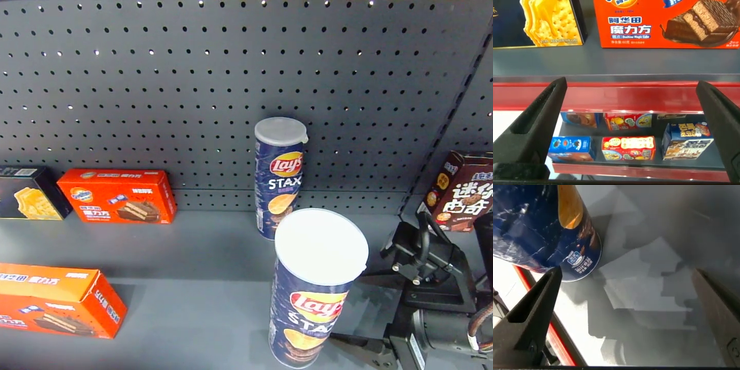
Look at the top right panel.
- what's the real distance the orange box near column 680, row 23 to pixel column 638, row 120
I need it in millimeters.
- Looks like 386mm.
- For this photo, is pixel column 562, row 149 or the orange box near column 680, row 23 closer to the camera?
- It's the orange box near column 680, row 23.
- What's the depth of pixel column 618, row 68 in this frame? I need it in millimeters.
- Maybe 211mm.
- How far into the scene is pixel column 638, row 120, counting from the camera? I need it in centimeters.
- Roughly 55cm from the viewpoint.
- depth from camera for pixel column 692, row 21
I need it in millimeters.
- 200mm from the camera.
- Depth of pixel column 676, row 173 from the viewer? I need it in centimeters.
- The depth is 50cm.
